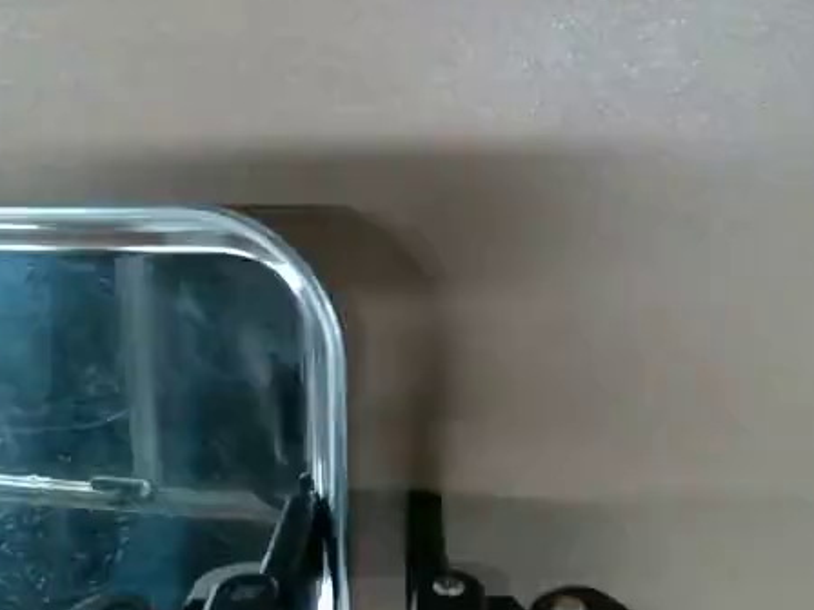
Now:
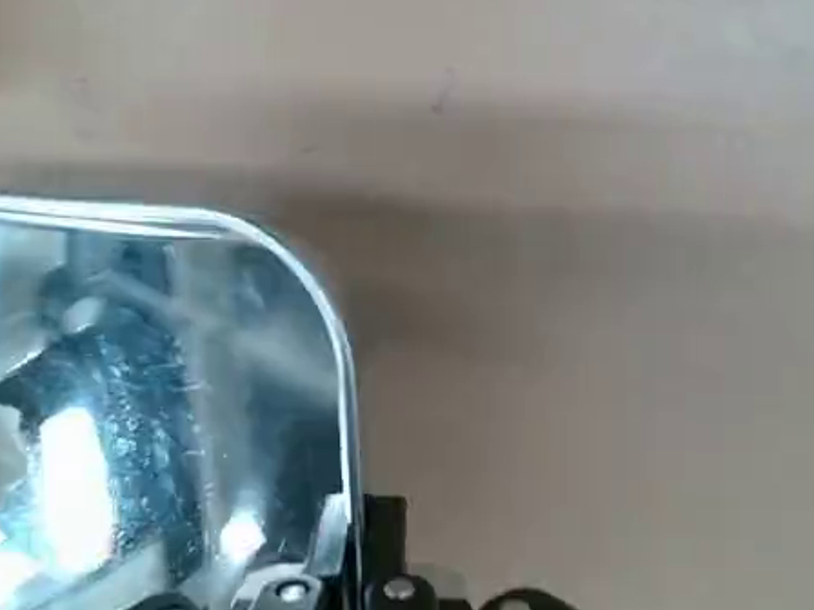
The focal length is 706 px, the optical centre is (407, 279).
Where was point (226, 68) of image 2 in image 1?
out of view
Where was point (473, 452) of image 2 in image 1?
out of view
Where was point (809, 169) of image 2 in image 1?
[636, 64]
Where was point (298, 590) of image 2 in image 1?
on the gripper
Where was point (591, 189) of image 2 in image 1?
[189, 164]
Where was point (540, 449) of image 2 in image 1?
out of view
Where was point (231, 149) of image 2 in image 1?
out of view
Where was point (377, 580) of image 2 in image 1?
on the gripper
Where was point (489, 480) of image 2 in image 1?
out of view
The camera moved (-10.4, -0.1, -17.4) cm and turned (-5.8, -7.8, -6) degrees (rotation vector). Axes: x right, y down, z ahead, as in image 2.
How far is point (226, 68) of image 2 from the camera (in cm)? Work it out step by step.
Same point in image 1: out of view, so can't triangulate
Depth by eye ≈ 34.7 cm
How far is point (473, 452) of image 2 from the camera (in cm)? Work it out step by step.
Same point in image 1: out of view, so can't triangulate
Depth by eye ≈ 36.6 cm
